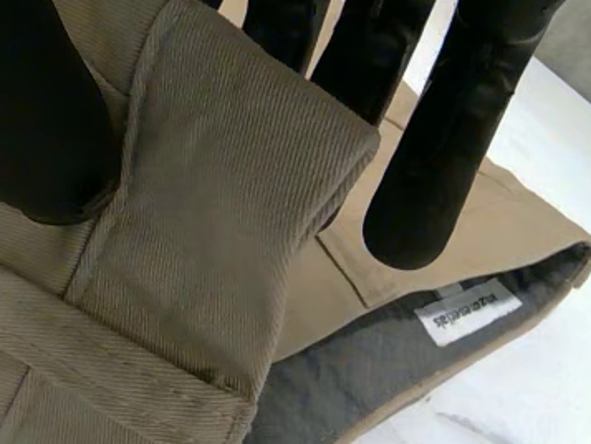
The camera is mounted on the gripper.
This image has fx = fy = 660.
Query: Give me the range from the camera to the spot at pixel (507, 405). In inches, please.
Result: The spot at pixel (507, 405) sits about 10 in away.
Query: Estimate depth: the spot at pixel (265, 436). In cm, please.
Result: I'd say 18 cm.
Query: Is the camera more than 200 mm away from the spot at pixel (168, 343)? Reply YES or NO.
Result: NO.
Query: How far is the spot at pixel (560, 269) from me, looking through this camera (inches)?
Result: 12 in.
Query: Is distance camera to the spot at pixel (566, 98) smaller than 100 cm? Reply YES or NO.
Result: YES.
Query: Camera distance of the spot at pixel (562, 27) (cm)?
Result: 68 cm.
